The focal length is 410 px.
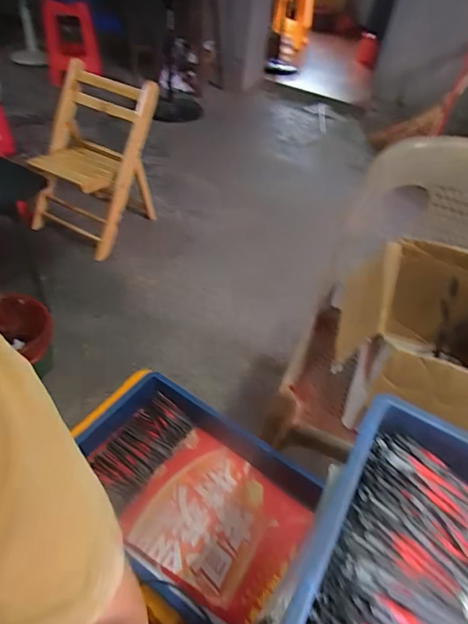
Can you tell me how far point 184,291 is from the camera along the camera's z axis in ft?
5.181

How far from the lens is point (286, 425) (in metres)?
0.748

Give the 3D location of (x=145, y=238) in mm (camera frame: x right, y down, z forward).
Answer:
(-400, -332, 1882)

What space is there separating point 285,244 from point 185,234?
0.471 metres

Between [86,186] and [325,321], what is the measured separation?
3.547 ft

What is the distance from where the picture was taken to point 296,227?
192.7 centimetres

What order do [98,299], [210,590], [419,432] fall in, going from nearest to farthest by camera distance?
[419,432] → [210,590] → [98,299]

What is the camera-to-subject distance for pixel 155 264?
1659mm

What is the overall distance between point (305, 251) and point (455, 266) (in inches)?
45.98

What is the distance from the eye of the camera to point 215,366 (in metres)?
1.296

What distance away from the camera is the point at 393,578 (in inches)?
14.06

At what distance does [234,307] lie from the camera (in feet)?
4.910

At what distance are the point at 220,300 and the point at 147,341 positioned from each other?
1.078 feet

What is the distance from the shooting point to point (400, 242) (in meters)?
0.790

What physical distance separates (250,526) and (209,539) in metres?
0.074

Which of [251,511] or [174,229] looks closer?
[251,511]

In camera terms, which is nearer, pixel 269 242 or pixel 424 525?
pixel 424 525

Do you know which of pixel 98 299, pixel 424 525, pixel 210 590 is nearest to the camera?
pixel 424 525

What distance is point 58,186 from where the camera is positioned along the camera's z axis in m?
1.876

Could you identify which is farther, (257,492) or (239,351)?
(239,351)

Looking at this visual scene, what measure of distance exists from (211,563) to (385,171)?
778 millimetres

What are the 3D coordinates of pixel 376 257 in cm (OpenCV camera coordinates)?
(28.9, -10.9, 85.2)

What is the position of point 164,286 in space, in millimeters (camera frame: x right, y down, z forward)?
(-268, -97, 1588)
